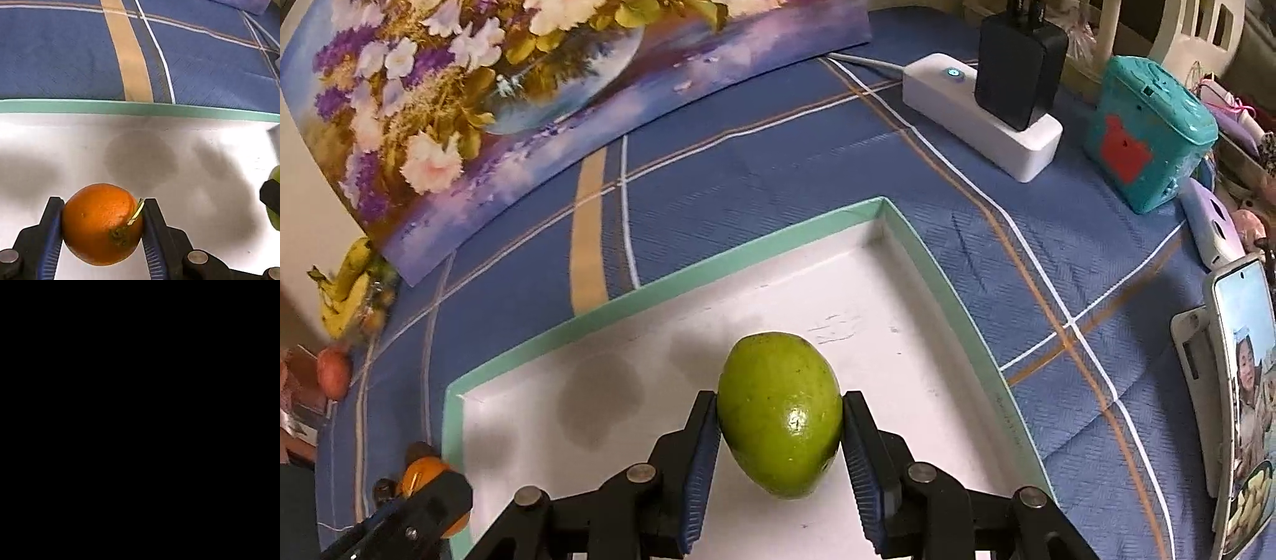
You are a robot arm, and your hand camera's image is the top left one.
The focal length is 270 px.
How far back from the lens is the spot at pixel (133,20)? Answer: 26.6 cm.
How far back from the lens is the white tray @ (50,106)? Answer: 16.7 cm.
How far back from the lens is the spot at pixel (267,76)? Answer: 33.2 cm.
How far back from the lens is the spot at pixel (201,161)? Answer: 22.7 cm.
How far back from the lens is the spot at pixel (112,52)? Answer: 23.3 cm.
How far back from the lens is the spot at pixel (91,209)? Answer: 9.8 cm.
